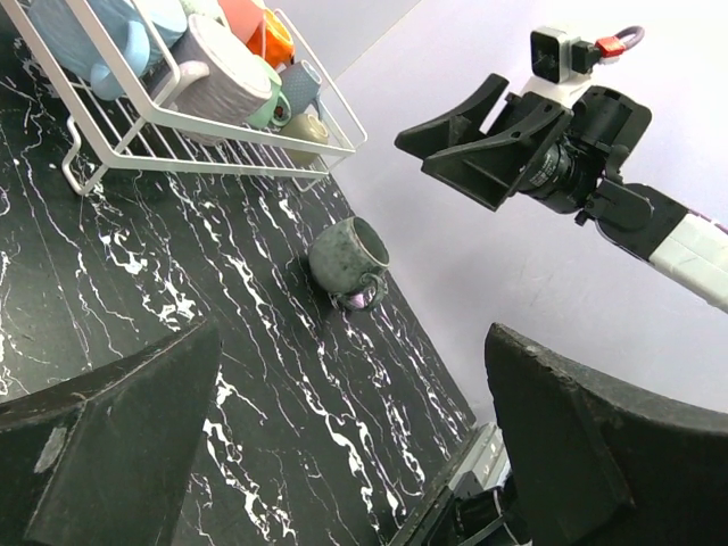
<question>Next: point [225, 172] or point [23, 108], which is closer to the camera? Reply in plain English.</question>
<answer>Point [23, 108] is nearer the lens.</answer>
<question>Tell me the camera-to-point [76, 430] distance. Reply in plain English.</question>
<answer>Approximately 0.074 m.</answer>
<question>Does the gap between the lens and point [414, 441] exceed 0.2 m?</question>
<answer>Yes.</answer>
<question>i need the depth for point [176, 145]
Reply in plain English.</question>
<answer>The depth is 0.506 m.</answer>
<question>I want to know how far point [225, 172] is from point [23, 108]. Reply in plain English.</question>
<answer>Best guess: 0.177 m.</answer>
